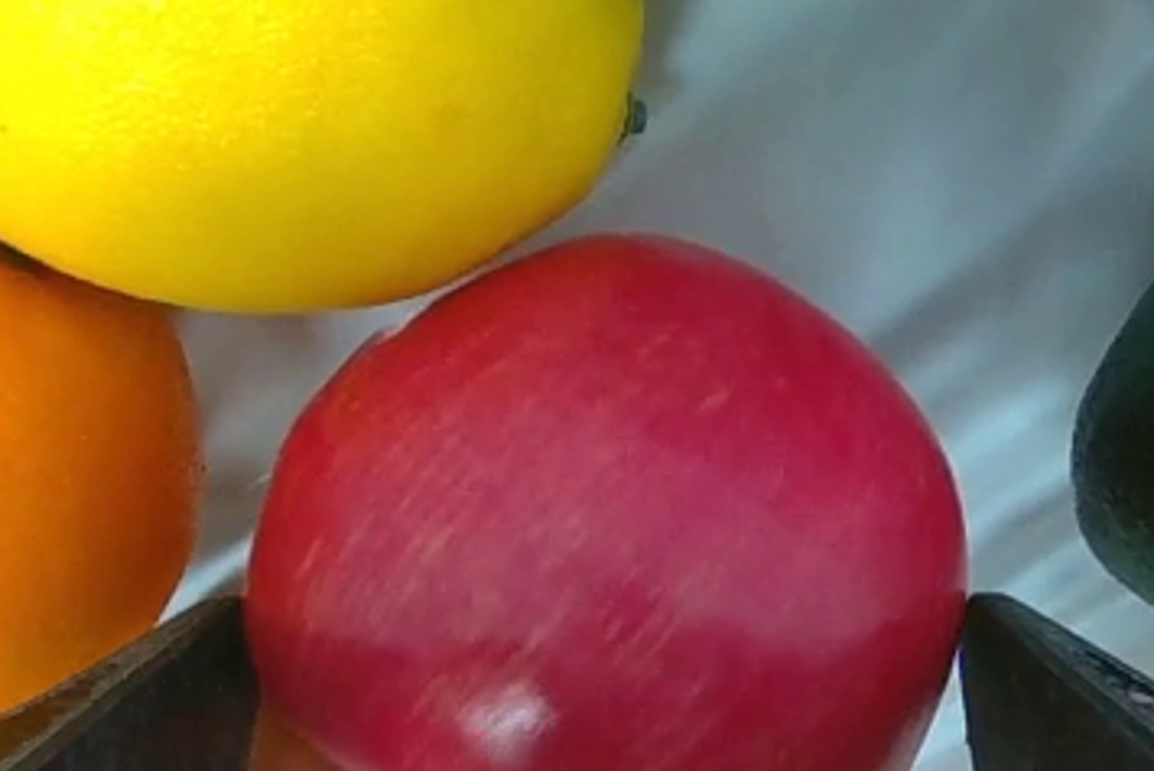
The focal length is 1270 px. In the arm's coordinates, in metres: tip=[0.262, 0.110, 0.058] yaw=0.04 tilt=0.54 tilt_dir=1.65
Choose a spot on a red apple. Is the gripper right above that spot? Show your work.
Red apple: at (612, 574)
Spot straight below the gripper: (600, 624)
Error right in the picture ~ 0.002 m
Error up in the picture ~ 0.019 m
Picture right, in the arm's axes = (cos(yaw), sin(yaw)) = (cos(0.04), sin(0.04)) = (0.999, 0.040)
Picture up, in the arm's axes = (-sin(yaw), cos(yaw)) = (-0.040, 0.999)
Move = error right * picture right + error up * picture up = 0.002 * (0.999, 0.040) + 0.019 * (-0.040, 0.999) = (0.001, 0.019) m
New position = tip + move = (0.262, 0.110) + (0.001, 0.019) = (0.263, 0.129) m
Distance to move = sqrt(0.001**2 + 0.019**2) = 0.019 m
Lined up (within 0.02 m)? 0.019 < 0.02, so yes
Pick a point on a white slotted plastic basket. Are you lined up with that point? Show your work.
White slotted plastic basket: at (967, 138)
Spot straight below the gripper: (600, 624)
Error right in the picture ~ 0.048 m
Error up in the picture ~ 0.051 m
Picture right, in the arm's axes = (cos(yaw), sin(yaw)) = (cos(0.04), sin(0.04)) = (0.999, 0.040)
Picture up, in the arm's axes = (-sin(yaw), cos(yaw)) = (-0.040, 0.999)
Move = error right * picture right + error up * picture up = 0.048 * (0.999, 0.040) + 0.051 * (-0.040, 0.999) = (0.046, 0.053) m
New position = tip + move = (0.262, 0.110) + (0.046, 0.053) = (0.308, 0.163) m
Distance to move = sqrt(0.046**2 + 0.053**2) = 0.070 m
Lined up (within 0.02 m)? 0.070 >= 0.02, so no
